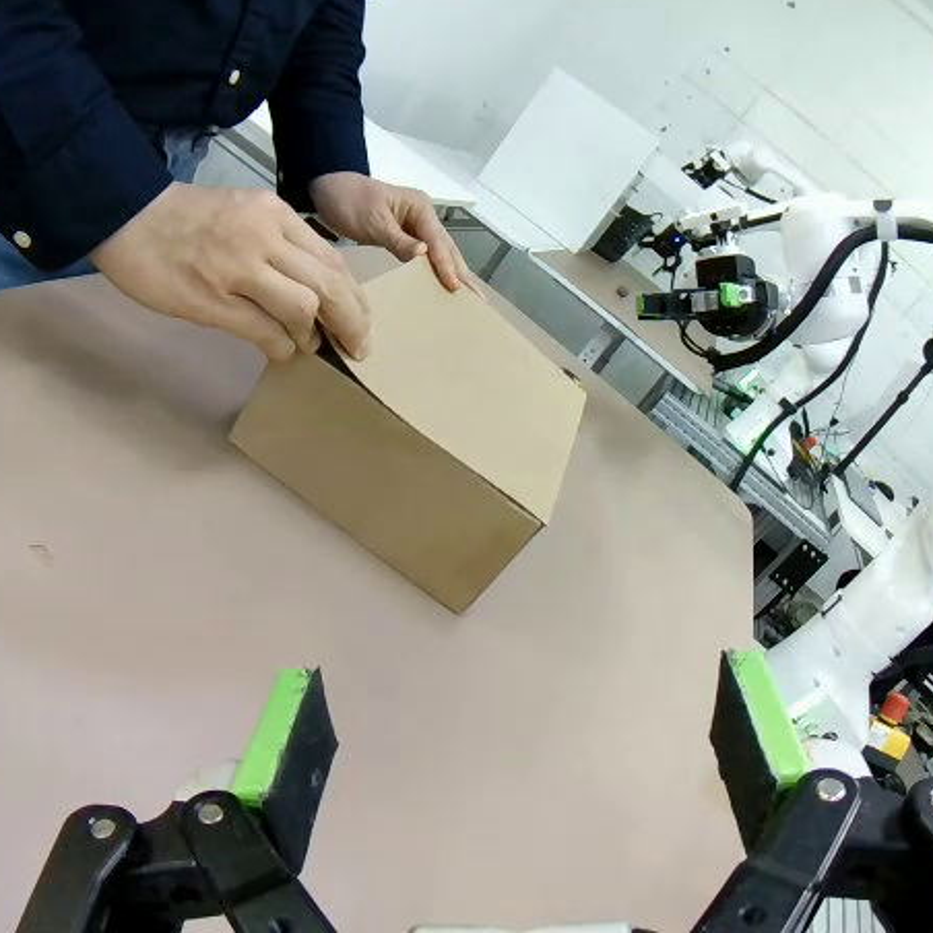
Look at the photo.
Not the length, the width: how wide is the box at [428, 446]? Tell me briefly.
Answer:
The estimated width of the box at [428, 446] is 0.154 metres.
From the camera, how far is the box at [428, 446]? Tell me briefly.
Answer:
The box at [428, 446] is at a depth of 0.407 metres.
